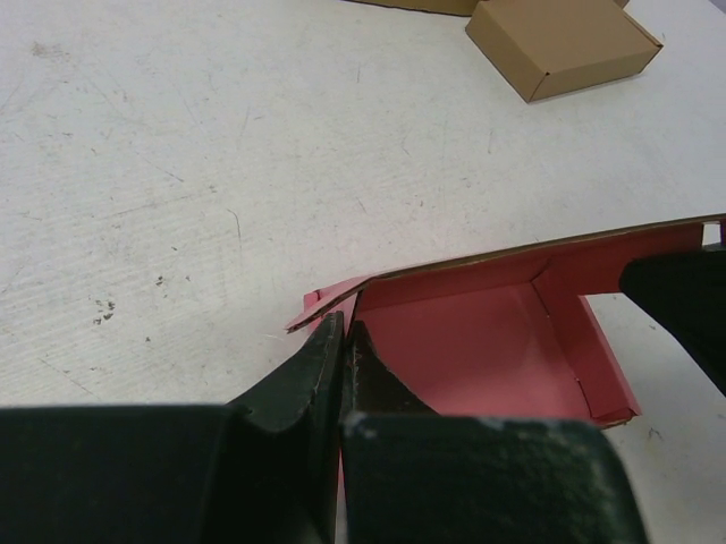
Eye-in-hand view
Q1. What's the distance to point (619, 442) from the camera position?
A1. 21.2 cm

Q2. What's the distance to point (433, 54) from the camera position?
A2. 32.9 cm

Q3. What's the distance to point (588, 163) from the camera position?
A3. 30.5 cm

